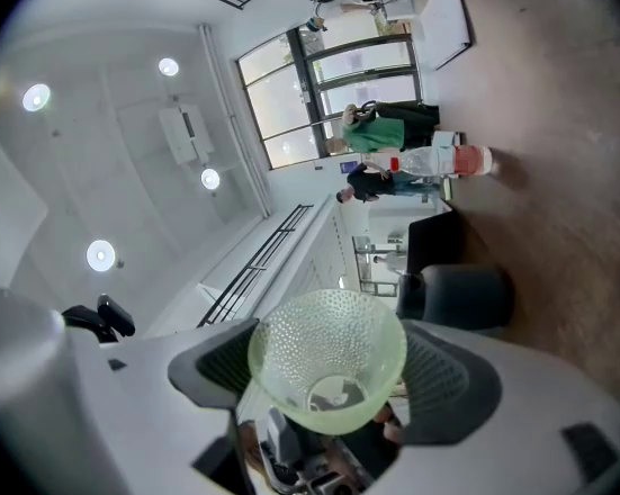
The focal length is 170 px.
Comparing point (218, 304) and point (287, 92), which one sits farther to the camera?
point (287, 92)

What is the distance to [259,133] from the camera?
4.308 metres

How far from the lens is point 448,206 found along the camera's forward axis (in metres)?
0.477

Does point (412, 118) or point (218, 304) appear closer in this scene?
point (412, 118)

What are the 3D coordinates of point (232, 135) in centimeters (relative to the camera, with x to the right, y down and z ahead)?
(-217.4, -299.4, 390.8)

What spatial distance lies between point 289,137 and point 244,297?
4072 mm

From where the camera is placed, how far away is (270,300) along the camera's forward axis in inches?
87.34

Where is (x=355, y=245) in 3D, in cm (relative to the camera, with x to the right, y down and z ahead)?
(138.3, -4.4, 508.8)

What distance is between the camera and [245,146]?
4265 millimetres

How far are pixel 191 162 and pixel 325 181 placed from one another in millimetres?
3560

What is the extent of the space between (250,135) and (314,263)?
3.894m

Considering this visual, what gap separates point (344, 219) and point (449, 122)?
14.229 feet

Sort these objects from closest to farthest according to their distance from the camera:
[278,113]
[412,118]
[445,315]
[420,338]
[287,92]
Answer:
[420,338] → [445,315] → [412,118] → [287,92] → [278,113]

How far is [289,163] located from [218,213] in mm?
2529

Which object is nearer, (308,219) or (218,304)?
(218,304)

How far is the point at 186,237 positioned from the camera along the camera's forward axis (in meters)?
3.884

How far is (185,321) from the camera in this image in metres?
3.395

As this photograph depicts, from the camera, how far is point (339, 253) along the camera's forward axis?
4937 millimetres

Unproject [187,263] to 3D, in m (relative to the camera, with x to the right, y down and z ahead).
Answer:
(-3.136, 0.441, 3.897)

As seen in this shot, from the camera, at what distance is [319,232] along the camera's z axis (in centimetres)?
323.3

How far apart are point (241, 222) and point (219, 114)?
318.9 centimetres

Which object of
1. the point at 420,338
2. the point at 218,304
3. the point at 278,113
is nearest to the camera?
the point at 420,338

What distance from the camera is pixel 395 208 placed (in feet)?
12.558
